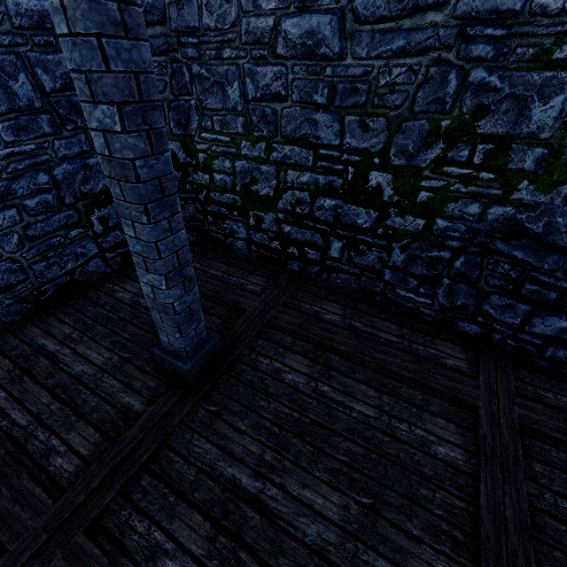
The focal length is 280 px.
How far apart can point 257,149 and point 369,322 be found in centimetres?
302

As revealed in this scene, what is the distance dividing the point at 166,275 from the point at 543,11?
378cm

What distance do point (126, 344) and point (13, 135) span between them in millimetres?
2798

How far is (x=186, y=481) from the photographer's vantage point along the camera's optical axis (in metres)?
2.45

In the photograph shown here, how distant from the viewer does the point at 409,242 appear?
3797 millimetres

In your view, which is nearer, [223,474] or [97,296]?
[223,474]

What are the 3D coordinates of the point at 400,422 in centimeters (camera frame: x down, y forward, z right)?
(142, 290, 120)

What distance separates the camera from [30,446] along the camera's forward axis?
264cm

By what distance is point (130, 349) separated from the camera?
3572mm

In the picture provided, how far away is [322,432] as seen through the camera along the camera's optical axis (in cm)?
280

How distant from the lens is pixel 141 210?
2.06m

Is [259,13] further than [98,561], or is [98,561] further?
[259,13]

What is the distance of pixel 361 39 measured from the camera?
9.71ft

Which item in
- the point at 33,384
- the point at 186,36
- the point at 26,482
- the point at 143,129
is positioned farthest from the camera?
the point at 186,36

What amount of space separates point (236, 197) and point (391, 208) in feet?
8.28

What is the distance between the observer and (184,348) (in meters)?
2.94

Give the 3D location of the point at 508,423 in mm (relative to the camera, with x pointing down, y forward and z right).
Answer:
(1418, 2881, 2291)

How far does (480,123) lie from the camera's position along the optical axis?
284cm

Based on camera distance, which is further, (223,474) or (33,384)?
(33,384)

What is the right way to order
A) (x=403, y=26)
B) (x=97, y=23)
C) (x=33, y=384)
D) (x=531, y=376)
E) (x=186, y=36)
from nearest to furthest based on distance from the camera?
(x=97, y=23) < (x=403, y=26) < (x=33, y=384) < (x=531, y=376) < (x=186, y=36)

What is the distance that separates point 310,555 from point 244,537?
51 centimetres

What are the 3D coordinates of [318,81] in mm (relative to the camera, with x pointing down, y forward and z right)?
(-2390, 3348, 413)

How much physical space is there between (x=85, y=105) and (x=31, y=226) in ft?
9.59
